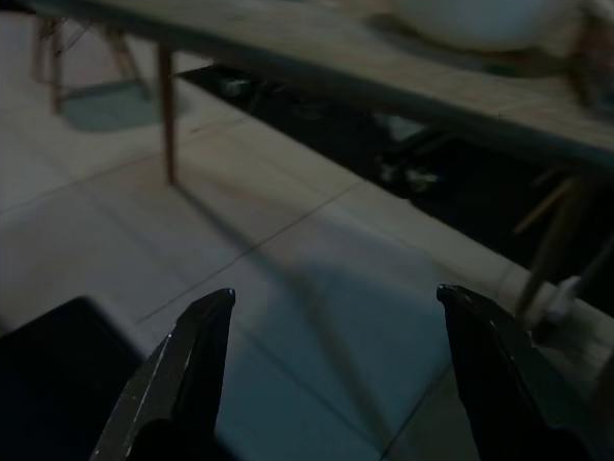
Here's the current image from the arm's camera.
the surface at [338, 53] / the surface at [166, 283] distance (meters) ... 0.679
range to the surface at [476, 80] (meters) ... 0.221
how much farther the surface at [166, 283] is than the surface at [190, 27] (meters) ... 0.581
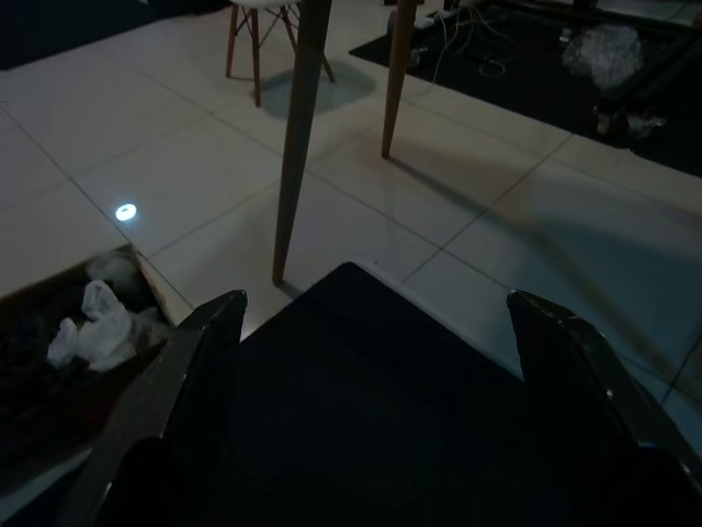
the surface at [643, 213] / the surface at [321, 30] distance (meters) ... 0.815
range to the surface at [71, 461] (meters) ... 0.638
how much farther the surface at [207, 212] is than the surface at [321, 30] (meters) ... 0.472
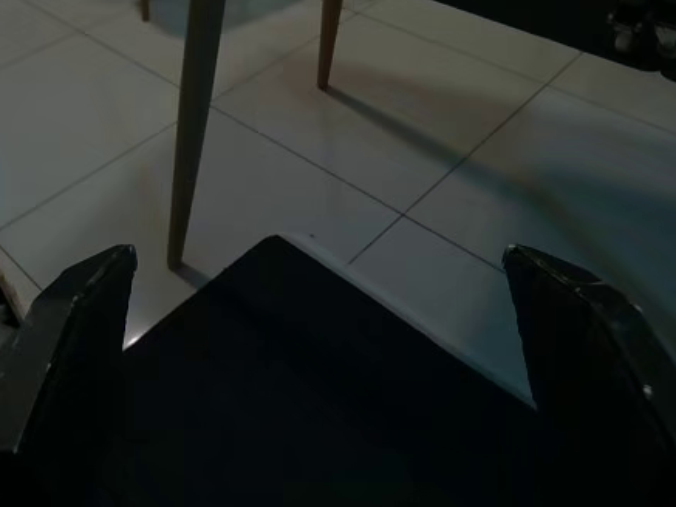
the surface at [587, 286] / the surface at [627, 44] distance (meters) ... 1.277
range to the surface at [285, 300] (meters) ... 0.819
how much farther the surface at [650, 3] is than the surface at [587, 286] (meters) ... 1.067
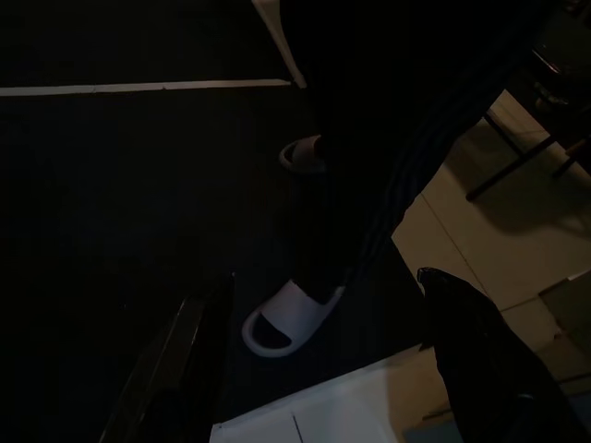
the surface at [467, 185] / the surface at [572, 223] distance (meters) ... 0.304
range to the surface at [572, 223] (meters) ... 1.001
